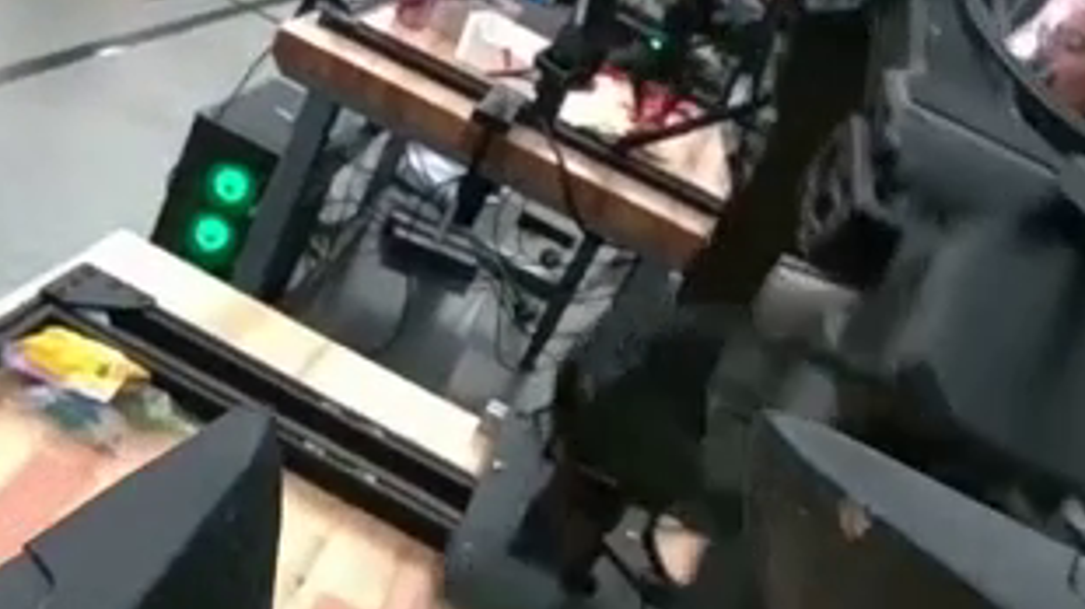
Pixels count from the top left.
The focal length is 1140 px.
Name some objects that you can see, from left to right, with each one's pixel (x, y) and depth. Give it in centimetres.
- yellow plastic object: [75, 362], 70.0 cm
- black computer tower: [232, 155], 230.3 cm

